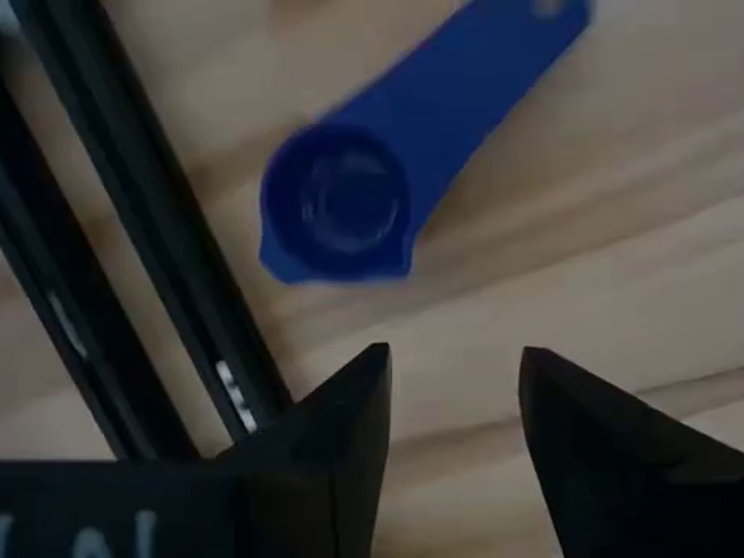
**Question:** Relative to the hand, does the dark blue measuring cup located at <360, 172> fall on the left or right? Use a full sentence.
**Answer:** Relative to the end effector, the dark blue measuring cup located at <360, 172> falls on the left.

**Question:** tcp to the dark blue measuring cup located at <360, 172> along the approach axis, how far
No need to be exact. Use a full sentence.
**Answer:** Ignoring sideways offset, the dark blue measuring cup located at <360, 172> is ahead of the fingertips along the approach axis by 3 inches.

